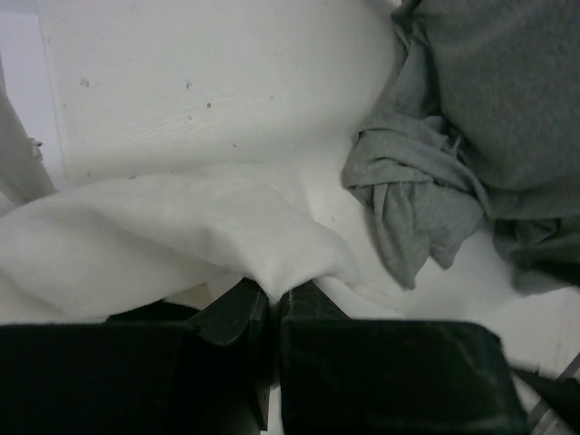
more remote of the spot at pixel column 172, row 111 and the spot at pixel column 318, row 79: spot at pixel column 318, row 79
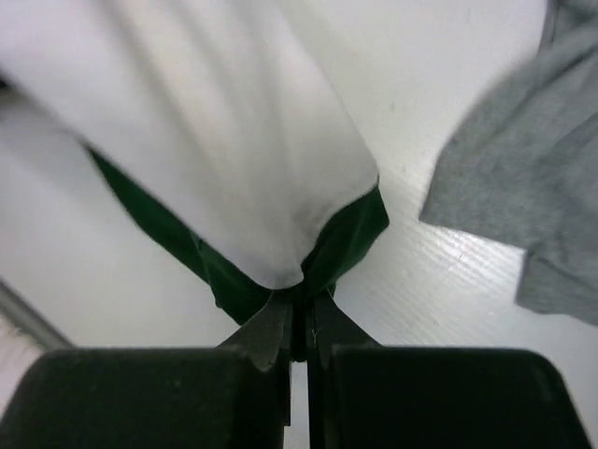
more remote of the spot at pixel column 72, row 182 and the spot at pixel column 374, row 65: spot at pixel column 72, row 182
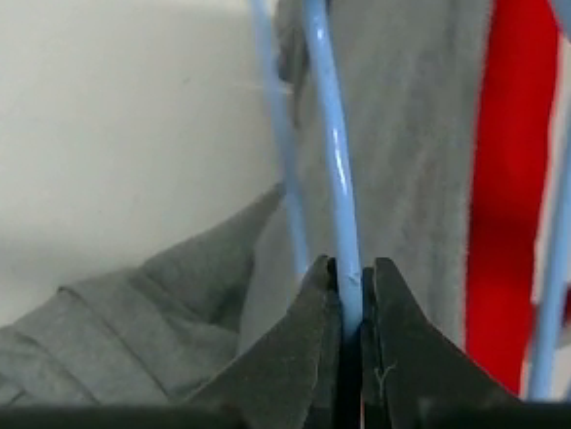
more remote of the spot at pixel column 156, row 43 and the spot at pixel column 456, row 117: spot at pixel column 156, row 43
